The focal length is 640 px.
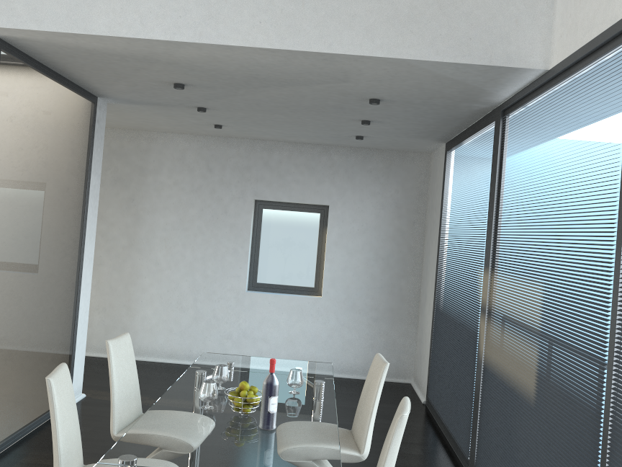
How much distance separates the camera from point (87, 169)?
5.53 metres

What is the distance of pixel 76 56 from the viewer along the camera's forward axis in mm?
4198

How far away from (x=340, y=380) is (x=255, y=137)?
2.96 m

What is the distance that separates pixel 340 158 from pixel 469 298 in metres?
2.94

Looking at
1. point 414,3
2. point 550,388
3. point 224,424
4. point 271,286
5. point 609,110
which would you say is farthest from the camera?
point 271,286

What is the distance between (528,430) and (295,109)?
3.17 metres

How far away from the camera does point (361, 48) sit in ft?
11.9

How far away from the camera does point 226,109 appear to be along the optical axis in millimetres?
5683

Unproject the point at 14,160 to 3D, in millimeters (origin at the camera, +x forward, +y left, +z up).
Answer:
(4225, 1963, 485)

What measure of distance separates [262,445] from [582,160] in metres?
2.03

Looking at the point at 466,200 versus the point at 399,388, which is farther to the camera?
the point at 399,388

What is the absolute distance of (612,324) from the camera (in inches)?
103

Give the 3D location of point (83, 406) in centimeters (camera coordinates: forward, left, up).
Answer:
(560, 198, -150)

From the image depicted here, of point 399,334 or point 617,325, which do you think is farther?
point 399,334

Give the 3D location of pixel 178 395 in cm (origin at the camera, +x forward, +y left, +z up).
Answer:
(347, 71, -87)

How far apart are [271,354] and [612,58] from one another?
216 inches

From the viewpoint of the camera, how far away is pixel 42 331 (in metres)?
4.90

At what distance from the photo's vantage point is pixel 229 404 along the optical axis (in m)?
3.18

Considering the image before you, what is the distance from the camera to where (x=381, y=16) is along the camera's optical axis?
11.9 feet

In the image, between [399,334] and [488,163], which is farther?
[399,334]

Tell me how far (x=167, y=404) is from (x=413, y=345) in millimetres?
4684

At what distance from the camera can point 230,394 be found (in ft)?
10.5

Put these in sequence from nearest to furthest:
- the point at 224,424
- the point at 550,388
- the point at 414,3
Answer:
the point at 224,424 < the point at 550,388 < the point at 414,3
